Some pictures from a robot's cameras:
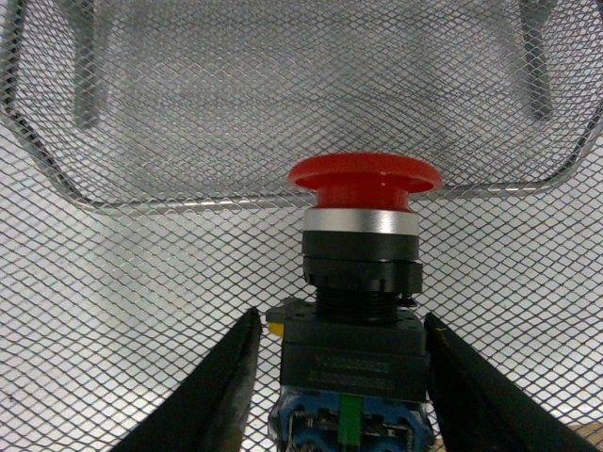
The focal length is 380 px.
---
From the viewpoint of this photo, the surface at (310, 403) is 8.8 centimeters away.
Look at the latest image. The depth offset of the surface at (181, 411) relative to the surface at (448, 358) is -2.3 centimeters.
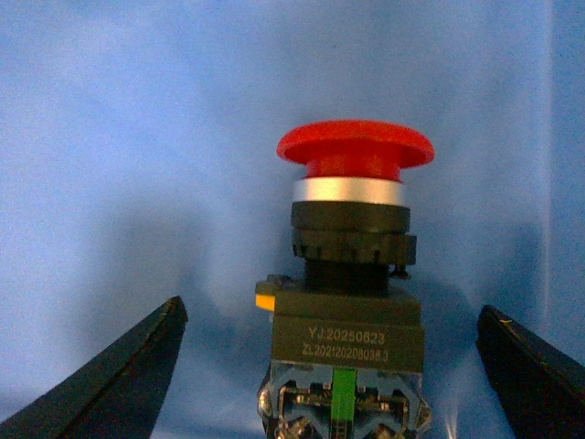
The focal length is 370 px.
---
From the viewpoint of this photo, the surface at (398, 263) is 7.9 centimeters away.
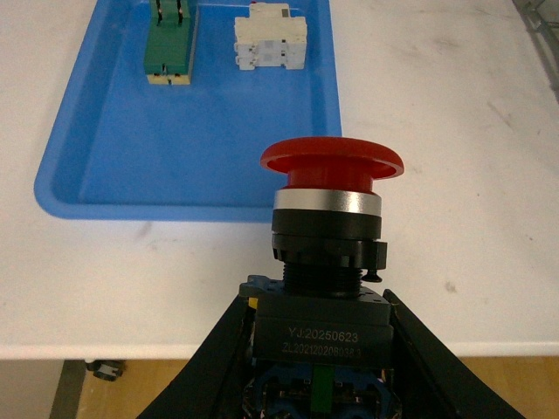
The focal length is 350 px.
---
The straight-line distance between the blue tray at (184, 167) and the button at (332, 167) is 27.2 centimeters.
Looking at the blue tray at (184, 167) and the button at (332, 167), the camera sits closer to the button.
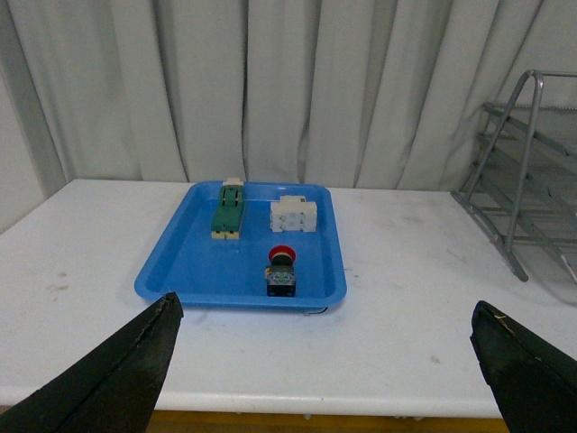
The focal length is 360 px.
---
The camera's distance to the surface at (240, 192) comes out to 63.1 centimeters.
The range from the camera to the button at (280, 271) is 46.3 centimeters.
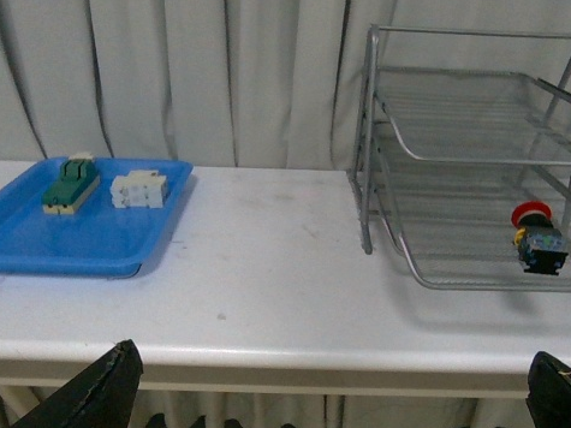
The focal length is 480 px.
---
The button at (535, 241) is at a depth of 43.9 centimeters.
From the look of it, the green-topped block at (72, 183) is 71.3 centimeters from the camera.
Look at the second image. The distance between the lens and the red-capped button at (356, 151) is 7.8 centimeters.
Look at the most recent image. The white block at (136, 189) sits 70.0 centimeters from the camera.
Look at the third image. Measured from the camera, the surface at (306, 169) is 8.4 centimeters away.
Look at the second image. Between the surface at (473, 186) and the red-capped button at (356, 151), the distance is 4.9 centimeters.
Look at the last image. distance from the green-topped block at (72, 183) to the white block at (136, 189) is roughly 10.0 centimeters
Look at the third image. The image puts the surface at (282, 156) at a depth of 8.3 centimeters.
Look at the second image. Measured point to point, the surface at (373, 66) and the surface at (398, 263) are 6.8 centimeters apart.
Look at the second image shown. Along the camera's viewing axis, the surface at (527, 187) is 10.6 centimeters out.
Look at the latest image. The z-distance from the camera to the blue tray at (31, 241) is 62.4 centimeters.
